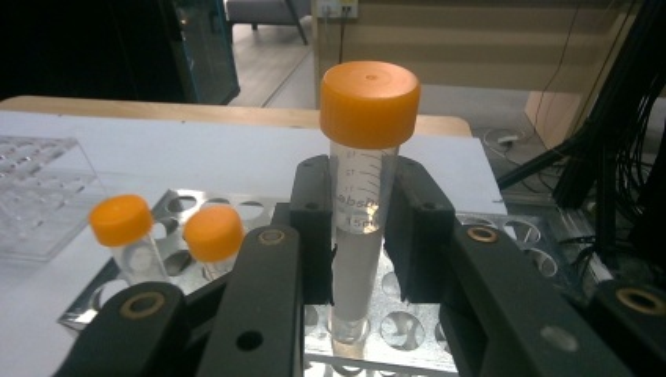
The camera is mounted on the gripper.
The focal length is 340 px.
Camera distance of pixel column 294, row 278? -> 6.0 centimeters
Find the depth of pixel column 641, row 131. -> 111.6 centimeters
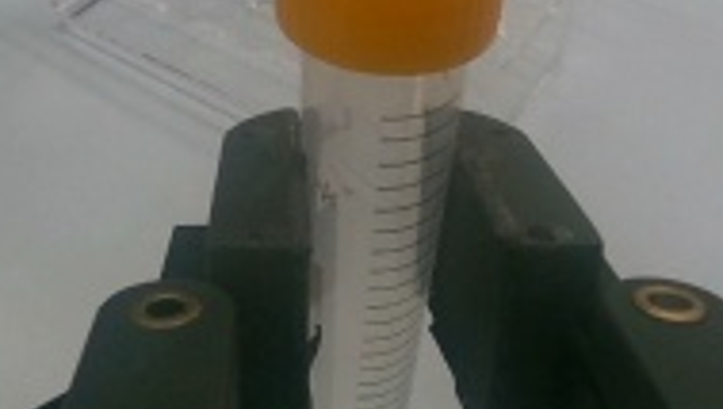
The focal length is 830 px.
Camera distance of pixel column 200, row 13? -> 24.2 centimeters
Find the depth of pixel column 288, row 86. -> 24.7 centimeters
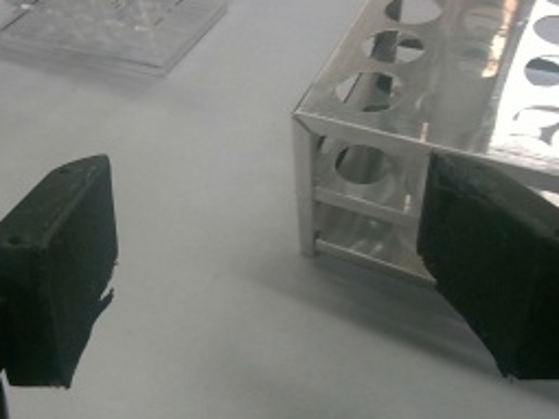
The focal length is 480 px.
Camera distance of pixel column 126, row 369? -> 16.8 centimeters
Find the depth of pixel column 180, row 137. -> 24.2 centimeters
